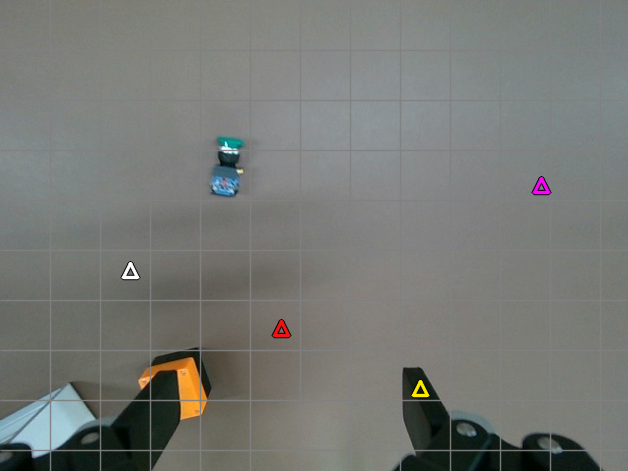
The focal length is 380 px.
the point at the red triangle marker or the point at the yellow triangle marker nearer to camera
point at the yellow triangle marker

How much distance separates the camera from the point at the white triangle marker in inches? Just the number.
22.4

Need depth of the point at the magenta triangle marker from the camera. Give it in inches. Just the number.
22.2

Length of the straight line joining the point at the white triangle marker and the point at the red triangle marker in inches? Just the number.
9.7

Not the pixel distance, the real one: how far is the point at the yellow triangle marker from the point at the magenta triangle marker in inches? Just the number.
21.4

